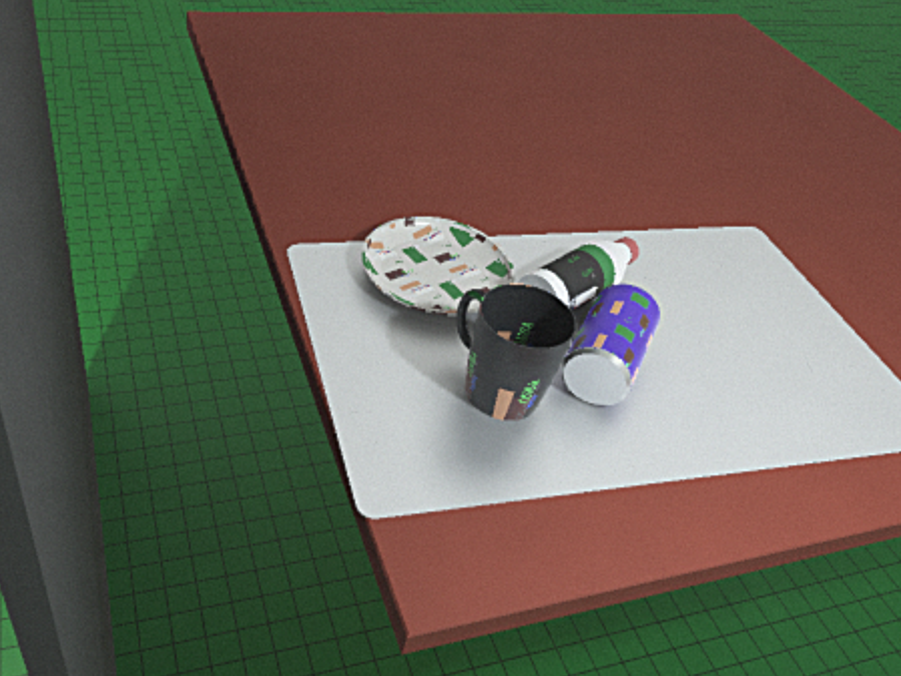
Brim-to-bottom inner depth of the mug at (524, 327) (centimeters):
9.5 centimetres
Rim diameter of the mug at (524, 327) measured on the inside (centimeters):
8.3 centimetres
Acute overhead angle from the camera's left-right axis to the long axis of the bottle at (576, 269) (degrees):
46°
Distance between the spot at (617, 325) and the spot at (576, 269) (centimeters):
9.8 centimetres
